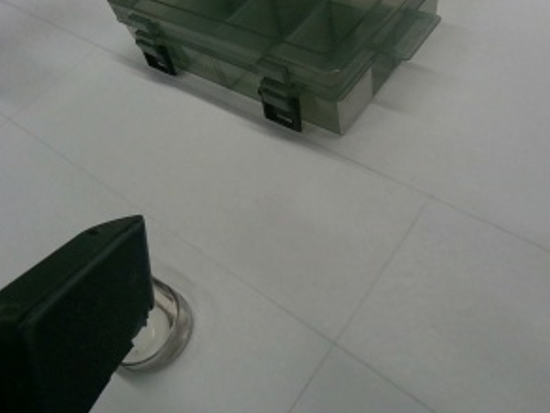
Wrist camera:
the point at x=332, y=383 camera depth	179 mm.
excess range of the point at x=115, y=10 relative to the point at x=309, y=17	57 mm.
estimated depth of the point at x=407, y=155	230 mm.
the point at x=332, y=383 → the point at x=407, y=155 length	130 mm.
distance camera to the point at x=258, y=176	248 mm.
